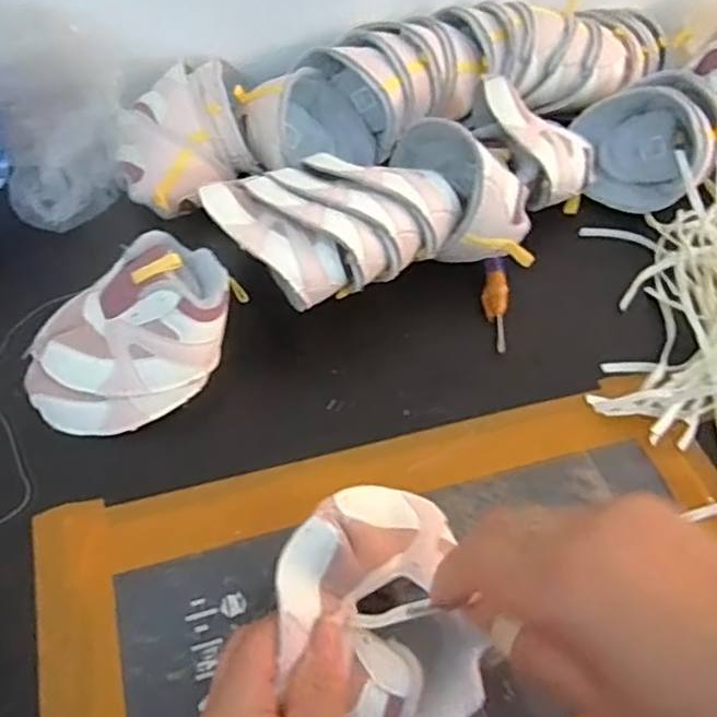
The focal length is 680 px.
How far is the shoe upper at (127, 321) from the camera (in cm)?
46.4
